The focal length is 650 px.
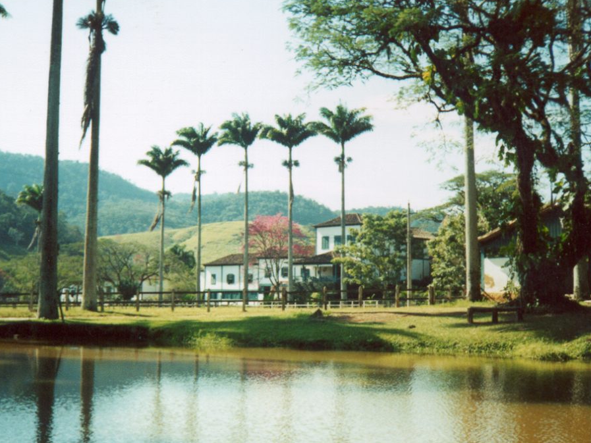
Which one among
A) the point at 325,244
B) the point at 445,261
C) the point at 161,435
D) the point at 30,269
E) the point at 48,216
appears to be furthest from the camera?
the point at 325,244

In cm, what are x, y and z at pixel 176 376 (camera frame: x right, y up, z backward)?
(-251, -329, -1379)

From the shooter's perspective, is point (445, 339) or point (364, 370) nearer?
point (364, 370)

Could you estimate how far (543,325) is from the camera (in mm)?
19745

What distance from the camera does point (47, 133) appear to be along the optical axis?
83.4 ft

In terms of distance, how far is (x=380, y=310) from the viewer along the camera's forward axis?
26824mm

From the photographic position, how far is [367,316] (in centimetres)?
2482

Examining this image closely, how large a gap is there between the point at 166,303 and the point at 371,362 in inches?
956

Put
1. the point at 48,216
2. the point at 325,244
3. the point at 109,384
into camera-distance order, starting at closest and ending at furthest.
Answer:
the point at 109,384, the point at 48,216, the point at 325,244

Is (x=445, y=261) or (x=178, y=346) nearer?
(x=178, y=346)

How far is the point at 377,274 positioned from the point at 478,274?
22.6m

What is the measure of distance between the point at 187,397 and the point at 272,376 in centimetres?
316

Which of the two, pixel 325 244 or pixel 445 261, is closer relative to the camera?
pixel 445 261

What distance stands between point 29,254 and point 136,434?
55395 millimetres

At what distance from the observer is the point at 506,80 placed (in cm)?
1922

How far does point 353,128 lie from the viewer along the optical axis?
51.6m

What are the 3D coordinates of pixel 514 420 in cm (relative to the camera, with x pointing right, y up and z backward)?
(315, -287, -952)

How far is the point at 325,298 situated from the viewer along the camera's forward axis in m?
29.3

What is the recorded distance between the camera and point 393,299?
34.4 meters

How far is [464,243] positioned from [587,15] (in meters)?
25.6

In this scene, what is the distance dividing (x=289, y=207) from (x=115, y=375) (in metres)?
38.8

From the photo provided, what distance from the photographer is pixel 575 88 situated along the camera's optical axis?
1980cm

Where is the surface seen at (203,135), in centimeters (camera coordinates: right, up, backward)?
(-757, 707, -5376)
